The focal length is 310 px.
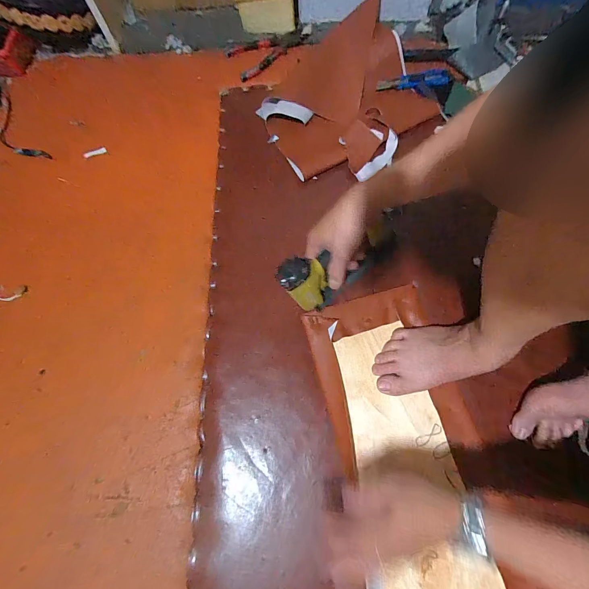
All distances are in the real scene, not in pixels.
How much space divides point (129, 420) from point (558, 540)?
1.816 ft

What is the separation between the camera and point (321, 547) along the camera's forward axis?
0.429 metres

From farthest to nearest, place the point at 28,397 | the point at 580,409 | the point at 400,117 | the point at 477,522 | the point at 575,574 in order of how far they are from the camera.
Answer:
the point at 400,117
the point at 28,397
the point at 580,409
the point at 477,522
the point at 575,574

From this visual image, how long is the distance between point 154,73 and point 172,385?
0.689 meters

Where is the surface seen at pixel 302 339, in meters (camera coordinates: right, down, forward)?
(0.015, 0.079, 0.544)

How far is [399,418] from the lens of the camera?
0.492 metres

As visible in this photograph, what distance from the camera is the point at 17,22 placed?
64.9 cm

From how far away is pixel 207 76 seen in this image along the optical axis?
0.698 m

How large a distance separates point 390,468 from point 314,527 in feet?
0.456

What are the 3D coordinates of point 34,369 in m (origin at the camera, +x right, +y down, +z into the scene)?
(-0.441, 0.127, 0.519)

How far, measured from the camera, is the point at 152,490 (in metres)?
0.465

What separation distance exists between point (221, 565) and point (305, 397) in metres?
0.261

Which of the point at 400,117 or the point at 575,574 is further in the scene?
the point at 400,117

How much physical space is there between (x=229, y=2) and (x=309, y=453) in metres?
0.993

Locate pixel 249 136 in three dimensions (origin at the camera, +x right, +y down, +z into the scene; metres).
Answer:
(-0.096, -0.343, 0.662)

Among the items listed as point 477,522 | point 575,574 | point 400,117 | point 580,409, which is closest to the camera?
point 575,574

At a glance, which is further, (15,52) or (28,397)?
(15,52)

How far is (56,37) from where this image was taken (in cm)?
67.8

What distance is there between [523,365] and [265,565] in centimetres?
52.7

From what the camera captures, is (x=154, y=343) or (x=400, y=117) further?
(x=400, y=117)

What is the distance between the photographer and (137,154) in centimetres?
68.5

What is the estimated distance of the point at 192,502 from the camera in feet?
1.523

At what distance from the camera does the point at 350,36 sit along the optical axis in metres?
0.687
